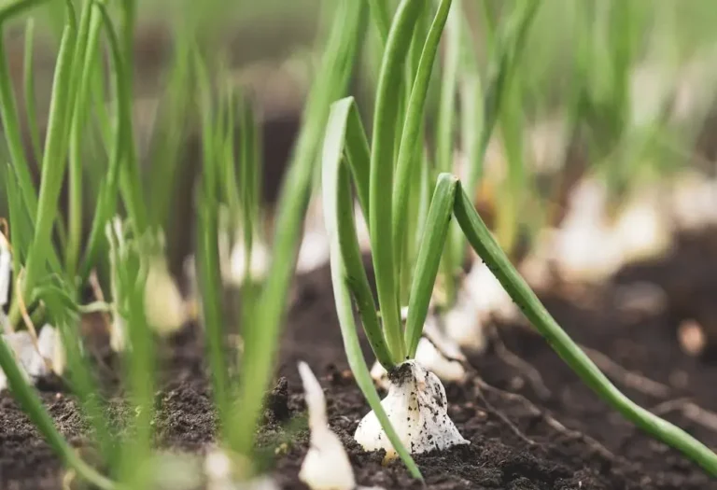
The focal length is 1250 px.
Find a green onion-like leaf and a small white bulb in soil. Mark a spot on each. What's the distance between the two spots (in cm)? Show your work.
Green onion-like leaf: at (353, 271), depth ≈ 38.4 cm
Small white bulb in soil: at (412, 414), depth ≈ 40.1 cm
Gap in the image plane ≈ 5.0 cm
Depth gap = 40.1 - 38.4 = 1.7 cm
Straight-line distance = sqrt(gap in the image plane^2 + depth gap^2) = sqrt(5.0^2 + 1.7^2) = 5.3 cm
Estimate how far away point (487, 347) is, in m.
0.558
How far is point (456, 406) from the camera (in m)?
0.465
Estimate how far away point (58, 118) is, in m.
0.417
